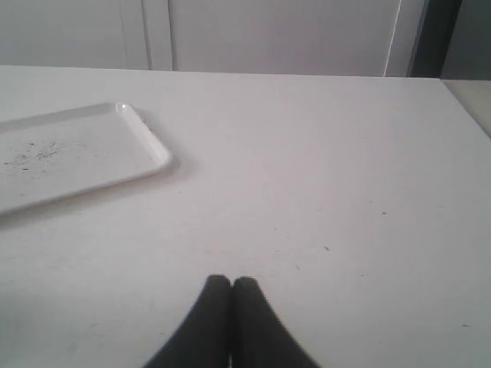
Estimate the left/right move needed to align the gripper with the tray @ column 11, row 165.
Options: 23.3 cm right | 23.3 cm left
23.3 cm left
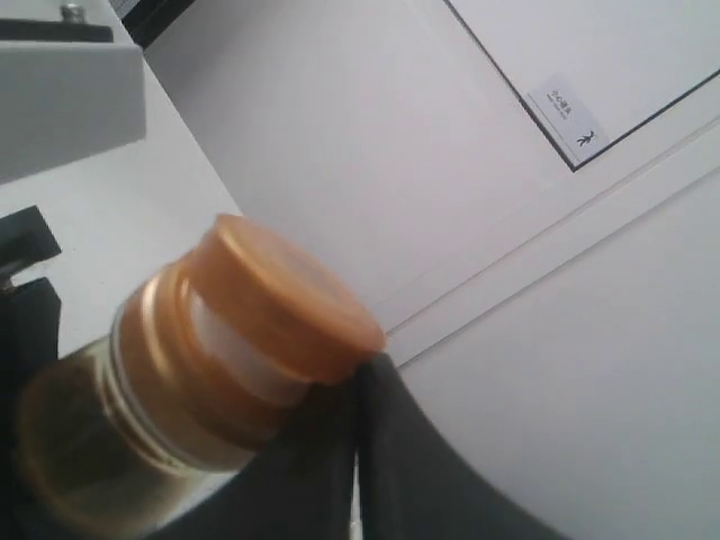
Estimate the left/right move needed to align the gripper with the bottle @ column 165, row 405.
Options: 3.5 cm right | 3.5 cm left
3.5 cm left
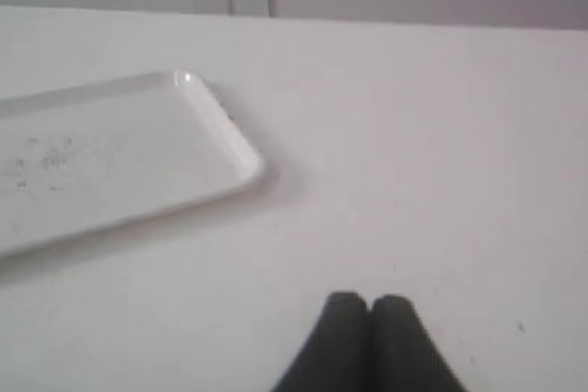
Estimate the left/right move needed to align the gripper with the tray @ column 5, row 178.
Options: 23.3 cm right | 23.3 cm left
23.3 cm left
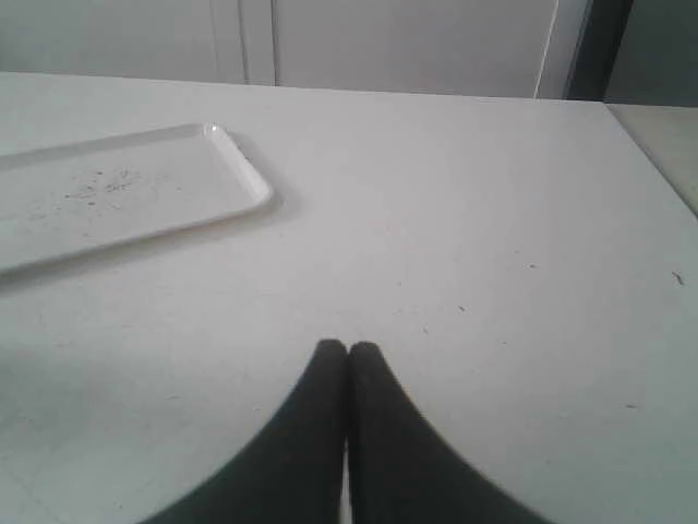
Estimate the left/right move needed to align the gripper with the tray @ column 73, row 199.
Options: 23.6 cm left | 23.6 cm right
23.6 cm left
